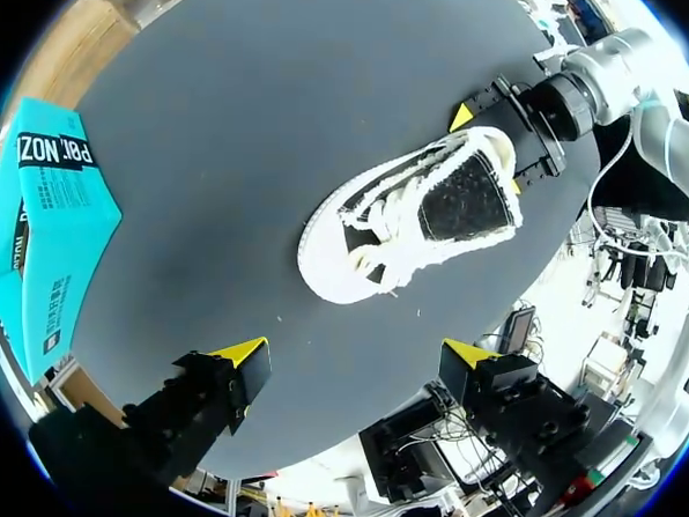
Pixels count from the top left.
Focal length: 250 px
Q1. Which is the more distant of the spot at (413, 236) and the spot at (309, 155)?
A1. spot at (309, 155)

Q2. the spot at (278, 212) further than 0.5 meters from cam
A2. no

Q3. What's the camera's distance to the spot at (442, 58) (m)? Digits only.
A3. 0.215

